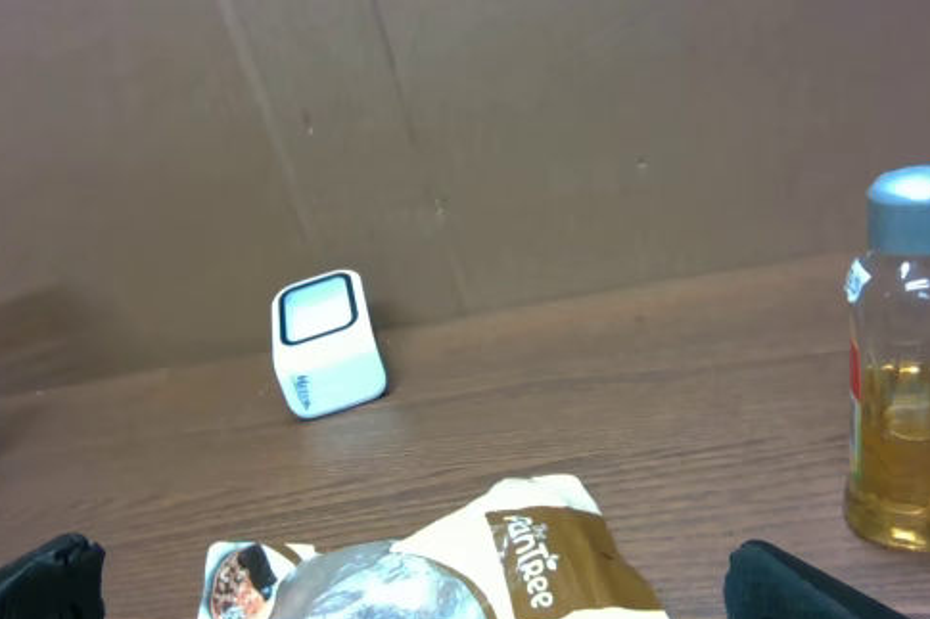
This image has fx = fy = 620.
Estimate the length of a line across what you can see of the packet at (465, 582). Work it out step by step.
Real size ≈ 22.5 cm
Opposite edges: (206, 582), (647, 582)
Size in the image = 647 - 206 = 441 px
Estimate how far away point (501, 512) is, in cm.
31.9
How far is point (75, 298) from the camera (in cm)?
78.7
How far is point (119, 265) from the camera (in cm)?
74.4
